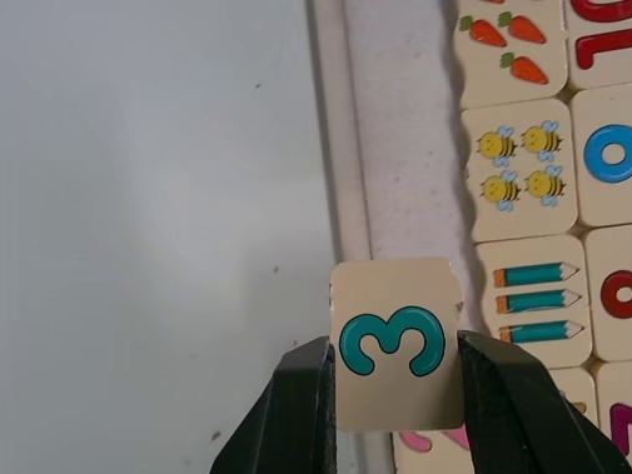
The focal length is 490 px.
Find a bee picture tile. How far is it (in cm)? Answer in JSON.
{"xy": [519, 168], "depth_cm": 13.0}
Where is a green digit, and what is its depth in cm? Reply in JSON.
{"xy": [412, 318], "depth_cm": 9.7}
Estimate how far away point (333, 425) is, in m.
0.089
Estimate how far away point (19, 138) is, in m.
0.154
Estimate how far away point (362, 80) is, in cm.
13.8
